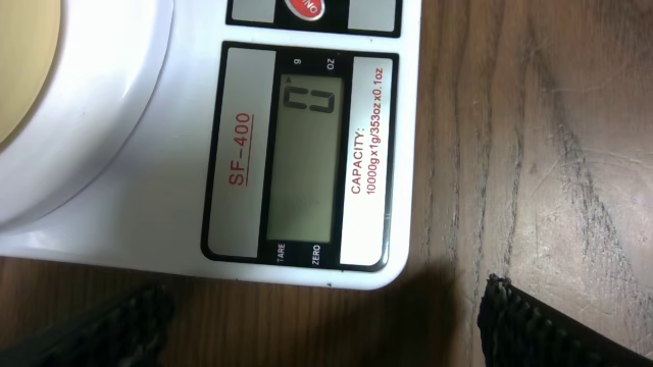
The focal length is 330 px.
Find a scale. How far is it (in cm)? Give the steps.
Position in the image: (408, 121)
Edges: (24, 127), (413, 146)
Size in pixels = √((413 − 24)² + (146 − 127)²) = 389 px
Actual size ≈ 11.2 cm
Distance from the camera = focal length × actual size ÷ size in pixels = 330 × 11.2 ÷ 389 = 9.5 cm
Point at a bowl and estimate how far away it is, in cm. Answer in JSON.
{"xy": [31, 92], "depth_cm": 8.8}
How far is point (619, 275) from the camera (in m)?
0.106
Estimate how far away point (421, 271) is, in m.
0.113
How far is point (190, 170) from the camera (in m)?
0.102
